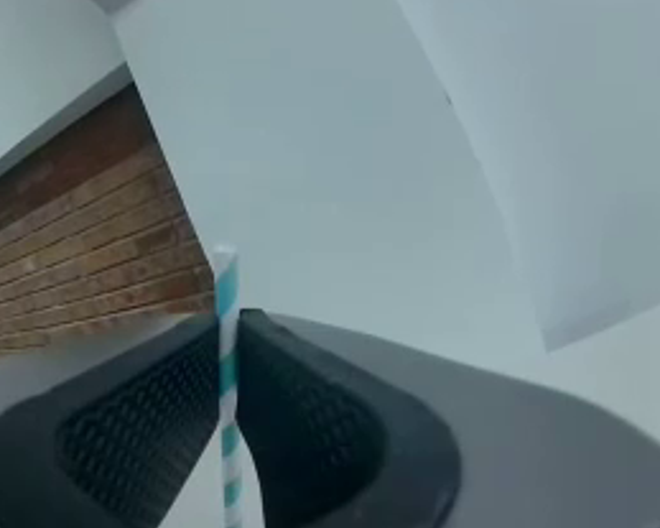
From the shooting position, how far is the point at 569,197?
1.961ft

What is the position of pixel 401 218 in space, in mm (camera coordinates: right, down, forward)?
(86, -52, 476)

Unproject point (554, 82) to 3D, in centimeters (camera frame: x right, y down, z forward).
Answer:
(35.9, -24.5, 53.4)

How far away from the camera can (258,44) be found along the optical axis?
42.6 centimetres

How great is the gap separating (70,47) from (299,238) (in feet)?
1.875

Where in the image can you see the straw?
(230, 450)

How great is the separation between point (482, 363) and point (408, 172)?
0.872 ft

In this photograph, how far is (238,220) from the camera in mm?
529

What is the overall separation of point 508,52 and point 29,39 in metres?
0.928

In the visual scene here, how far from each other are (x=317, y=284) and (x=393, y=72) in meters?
0.287

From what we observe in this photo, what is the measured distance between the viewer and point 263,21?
0.413 meters

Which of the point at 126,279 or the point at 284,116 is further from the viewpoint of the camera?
the point at 126,279

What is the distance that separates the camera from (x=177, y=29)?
1.434 feet

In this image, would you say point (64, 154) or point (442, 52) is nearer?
point (442, 52)

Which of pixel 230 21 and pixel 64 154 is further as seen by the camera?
pixel 64 154

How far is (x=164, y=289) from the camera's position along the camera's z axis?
842mm

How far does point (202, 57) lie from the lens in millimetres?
447

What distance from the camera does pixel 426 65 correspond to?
0.401 meters
